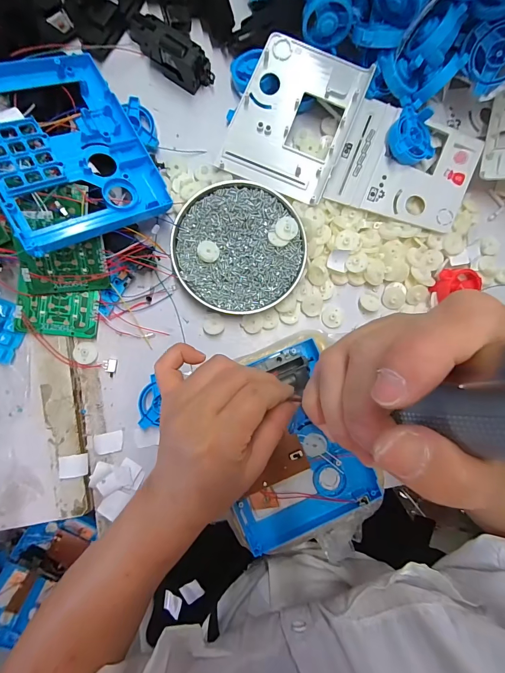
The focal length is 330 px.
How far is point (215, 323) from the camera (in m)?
0.35
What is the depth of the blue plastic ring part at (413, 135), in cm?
34.6
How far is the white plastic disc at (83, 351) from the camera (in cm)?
34.2
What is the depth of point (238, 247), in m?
0.34
